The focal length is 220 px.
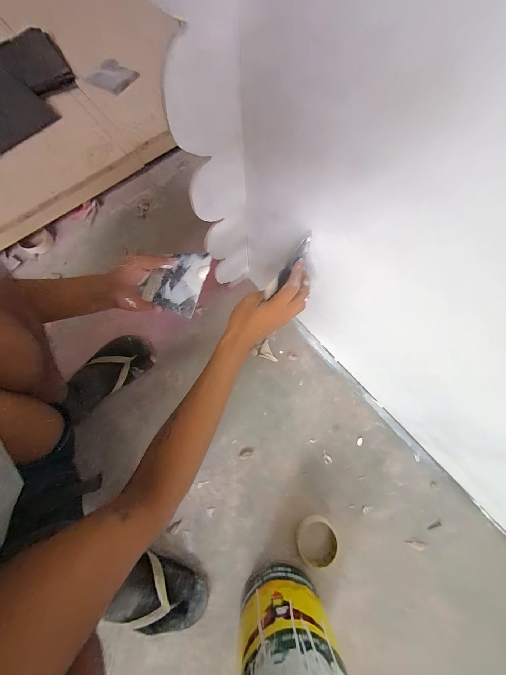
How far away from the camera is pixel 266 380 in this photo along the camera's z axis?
549 millimetres

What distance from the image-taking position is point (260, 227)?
1.503 ft

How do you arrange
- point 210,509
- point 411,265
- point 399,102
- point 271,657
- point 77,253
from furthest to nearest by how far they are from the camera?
point 77,253, point 210,509, point 411,265, point 271,657, point 399,102

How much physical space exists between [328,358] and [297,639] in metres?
0.468

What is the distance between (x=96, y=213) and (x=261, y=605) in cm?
103.1

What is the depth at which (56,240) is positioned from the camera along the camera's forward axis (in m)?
0.648

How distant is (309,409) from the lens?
1.737 feet

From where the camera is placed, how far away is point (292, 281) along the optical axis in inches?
12.36

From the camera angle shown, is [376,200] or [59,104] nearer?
[376,200]

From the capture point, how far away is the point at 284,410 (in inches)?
20.83

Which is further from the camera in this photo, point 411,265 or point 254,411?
point 254,411

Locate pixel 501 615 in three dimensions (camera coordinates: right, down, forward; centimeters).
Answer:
(49.5, 55.3, 43.6)

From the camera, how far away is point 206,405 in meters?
0.339

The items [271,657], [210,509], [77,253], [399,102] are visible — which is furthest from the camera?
[77,253]

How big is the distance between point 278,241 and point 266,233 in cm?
3.2

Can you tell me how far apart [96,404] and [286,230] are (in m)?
0.567

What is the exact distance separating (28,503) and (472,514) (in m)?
0.851

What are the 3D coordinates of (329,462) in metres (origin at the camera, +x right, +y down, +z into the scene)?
(0.175, 0.286, 0.501)

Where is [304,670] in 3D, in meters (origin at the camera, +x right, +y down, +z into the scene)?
(0.064, 0.414, 0.272)

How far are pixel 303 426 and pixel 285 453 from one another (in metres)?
0.074

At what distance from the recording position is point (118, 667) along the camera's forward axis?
0.406 meters

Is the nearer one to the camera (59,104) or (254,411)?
(254,411)

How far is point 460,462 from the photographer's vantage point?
1.508ft
